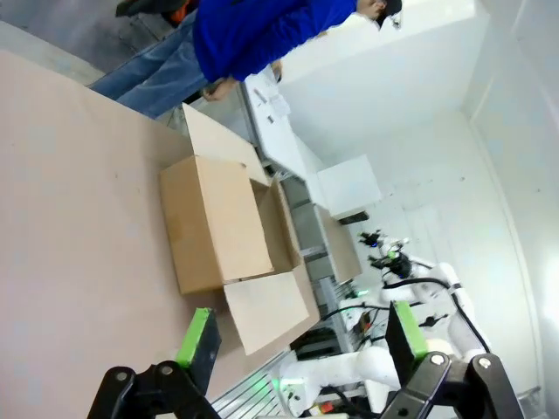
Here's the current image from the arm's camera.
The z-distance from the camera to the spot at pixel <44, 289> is 0.31 m.
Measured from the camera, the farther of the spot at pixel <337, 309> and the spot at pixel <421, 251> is the spot at pixel <421, 251>.
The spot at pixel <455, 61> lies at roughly 2.14 m from the camera.
